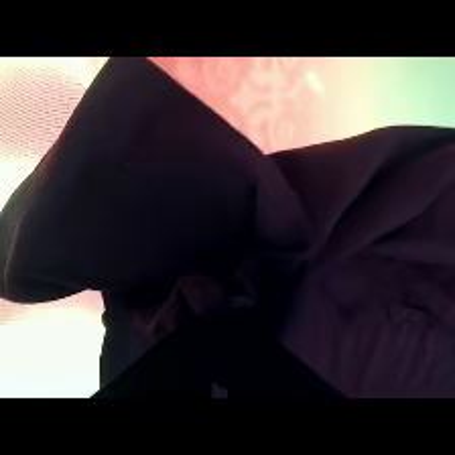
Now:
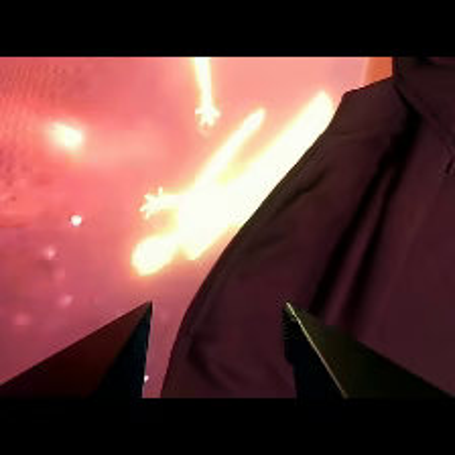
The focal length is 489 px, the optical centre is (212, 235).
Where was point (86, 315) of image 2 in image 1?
out of view
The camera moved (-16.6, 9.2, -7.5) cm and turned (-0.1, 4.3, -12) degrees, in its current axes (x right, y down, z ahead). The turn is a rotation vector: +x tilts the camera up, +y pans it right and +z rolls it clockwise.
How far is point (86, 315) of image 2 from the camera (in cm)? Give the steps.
In image 1: out of view, so can't triangulate
Depth ≈ 29.0 cm
